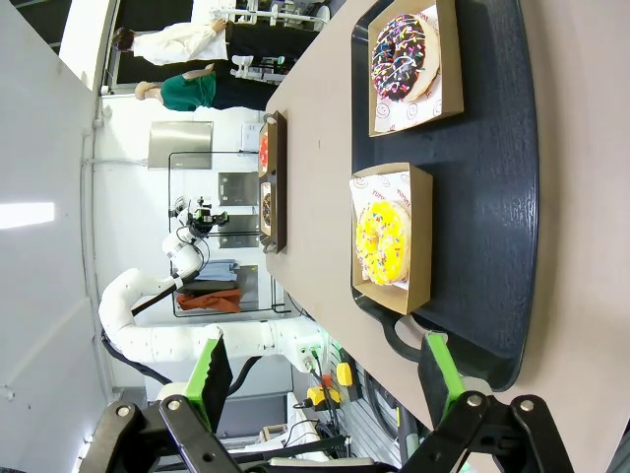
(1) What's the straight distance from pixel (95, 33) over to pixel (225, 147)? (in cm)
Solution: 220.3 cm.
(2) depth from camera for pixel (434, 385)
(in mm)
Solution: 108 mm.
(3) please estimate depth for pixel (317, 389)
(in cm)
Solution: 100.9 cm.
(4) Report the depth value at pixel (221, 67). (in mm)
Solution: 2569 mm.
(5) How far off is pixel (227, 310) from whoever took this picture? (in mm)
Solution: 4221 mm.
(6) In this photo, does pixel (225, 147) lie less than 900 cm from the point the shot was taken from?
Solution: Yes.
